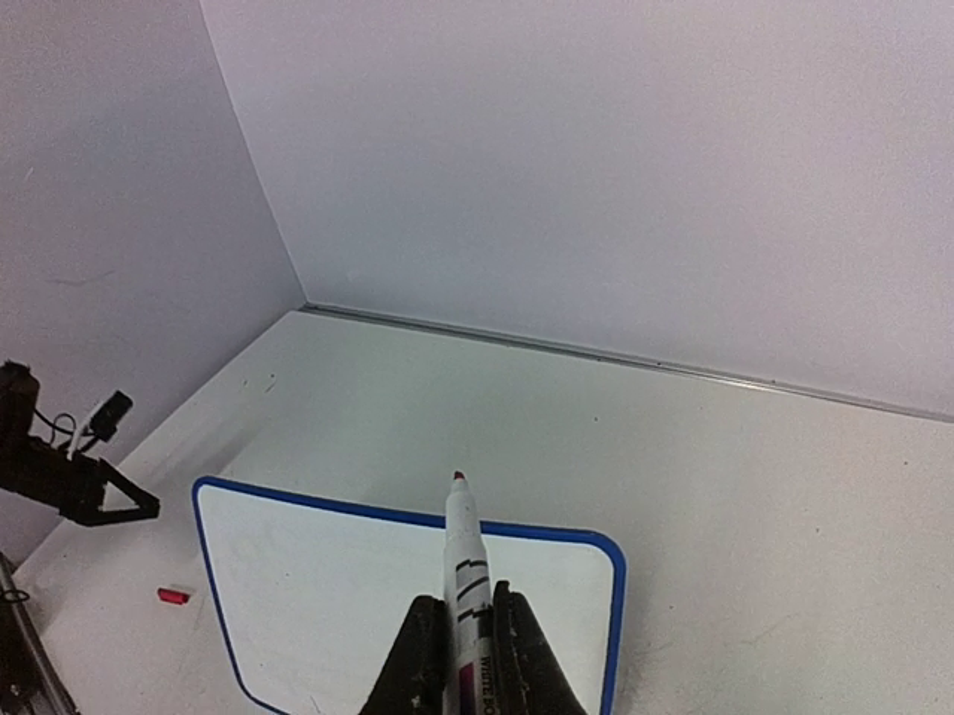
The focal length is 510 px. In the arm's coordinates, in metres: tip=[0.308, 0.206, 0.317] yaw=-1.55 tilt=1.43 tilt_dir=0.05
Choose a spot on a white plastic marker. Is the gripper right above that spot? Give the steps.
White plastic marker: at (468, 596)
Spot straight below the gripper: (478, 615)
Gap right in the image ~ 0.000 m
Gap up in the image ~ 0.001 m
Image right, in the arm's axes = (cos(yaw), sin(yaw)) = (cos(-1.55), sin(-1.55)) = (0.021, -1.000)
Image up, in the arm's axes = (-sin(yaw), cos(yaw)) = (1.000, 0.021)
Move = gap right * image right + gap up * image up = 0.000 * (0.021, -1.000) + 0.001 * (1.000, 0.021) = (0.001, 0.000) m
New position = tip + move = (0.308, 0.206) + (0.001, 0.000) = (0.309, 0.206) m
Distance to move = sqrt(0.001**2 + 0.000**2) = 0.001 m
Lined up (within 0.02 m)? 0.001 < 0.02, so yes
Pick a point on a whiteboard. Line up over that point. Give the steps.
Whiteboard: at (316, 580)
Spot straight below the gripper: (478, 615)
Gap right in the image ~ -0.132 m
Gap up in the image ~ 0.114 m
Image right, in the arm's axes = (cos(yaw), sin(yaw)) = (cos(-1.55), sin(-1.55)) = (0.021, -1.000)
Image up, in the arm's axes = (-sin(yaw), cos(yaw)) = (1.000, 0.021)
Move = gap right * image right + gap up * image up = -0.132 * (0.021, -1.000) + 0.114 * (1.000, 0.021) = (0.111, 0.134) m
New position = tip + move = (0.308, 0.206) + (0.111, 0.134) = (0.419, 0.340) m
Distance to move = sqrt(0.111**2 + 0.134**2) = 0.174 m
Lined up before moving (within 0.02 m)? 0.174 >= 0.02, so no
